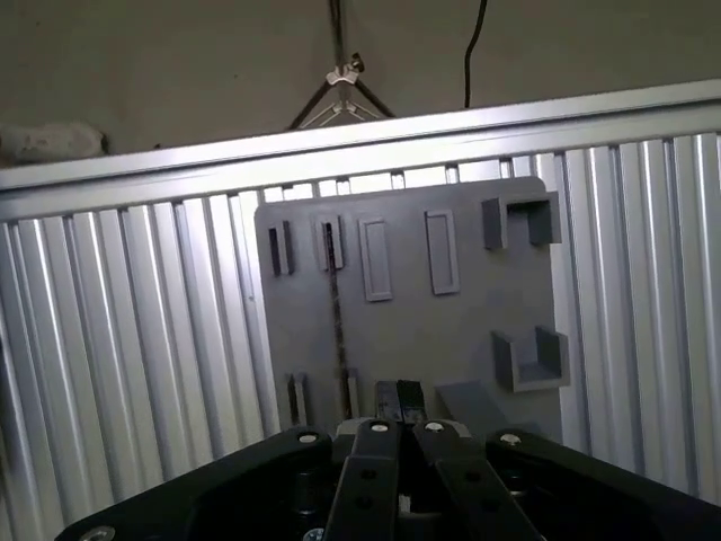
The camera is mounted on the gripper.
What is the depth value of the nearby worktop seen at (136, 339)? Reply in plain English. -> Its depth is about 0.323 metres.
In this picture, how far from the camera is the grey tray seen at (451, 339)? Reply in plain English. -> 0.320 metres, roughly.
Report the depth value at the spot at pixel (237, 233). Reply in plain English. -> The spot at pixel (237, 233) sits about 0.320 metres away.
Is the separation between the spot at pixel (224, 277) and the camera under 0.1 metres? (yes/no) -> no
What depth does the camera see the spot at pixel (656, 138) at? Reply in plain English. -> 0.321 metres from the camera.
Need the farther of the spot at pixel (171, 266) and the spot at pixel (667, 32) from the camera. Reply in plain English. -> It's the spot at pixel (667, 32).
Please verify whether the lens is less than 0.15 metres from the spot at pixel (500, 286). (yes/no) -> no
